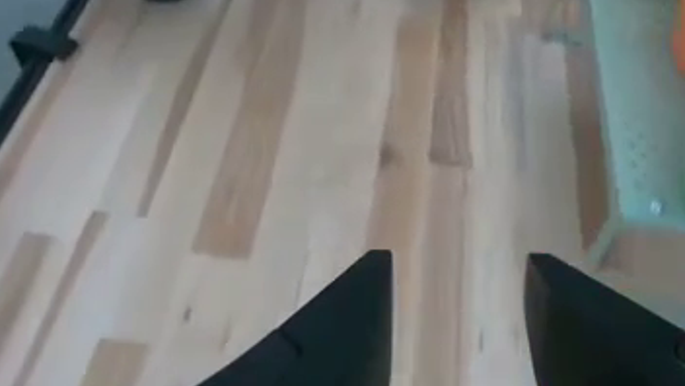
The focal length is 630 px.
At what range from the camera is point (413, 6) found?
2.210ft

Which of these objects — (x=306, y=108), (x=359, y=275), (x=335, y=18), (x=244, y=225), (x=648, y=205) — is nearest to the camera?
(x=359, y=275)

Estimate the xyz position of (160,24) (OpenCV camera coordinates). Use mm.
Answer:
(-183, -171, 652)

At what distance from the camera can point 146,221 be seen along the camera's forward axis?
0.520 m

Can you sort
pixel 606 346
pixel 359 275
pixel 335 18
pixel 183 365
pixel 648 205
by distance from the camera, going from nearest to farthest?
1. pixel 606 346
2. pixel 359 275
3. pixel 648 205
4. pixel 183 365
5. pixel 335 18

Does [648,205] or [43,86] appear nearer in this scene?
[648,205]

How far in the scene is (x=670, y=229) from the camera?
1.192 feet

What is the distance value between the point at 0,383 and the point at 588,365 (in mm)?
464

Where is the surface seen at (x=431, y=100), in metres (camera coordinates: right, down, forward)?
(0.086, -0.088, 0.597)

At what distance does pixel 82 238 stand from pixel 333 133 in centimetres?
22.2

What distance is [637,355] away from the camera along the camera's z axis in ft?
0.219

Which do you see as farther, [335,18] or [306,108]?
[335,18]

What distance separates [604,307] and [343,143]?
49.1cm

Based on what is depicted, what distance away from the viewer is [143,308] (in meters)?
0.478

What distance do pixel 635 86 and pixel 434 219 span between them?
18.8cm

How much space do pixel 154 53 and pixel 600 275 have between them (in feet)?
1.504

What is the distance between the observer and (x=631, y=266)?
1.628 feet

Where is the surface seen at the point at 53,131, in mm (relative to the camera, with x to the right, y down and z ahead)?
(-250, -54, 571)

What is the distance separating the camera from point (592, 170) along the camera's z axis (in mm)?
551

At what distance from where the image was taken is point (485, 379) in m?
0.446

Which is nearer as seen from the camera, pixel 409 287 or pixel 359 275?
pixel 359 275

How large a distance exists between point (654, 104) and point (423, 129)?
0.214 metres

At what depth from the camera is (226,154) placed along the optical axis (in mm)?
558
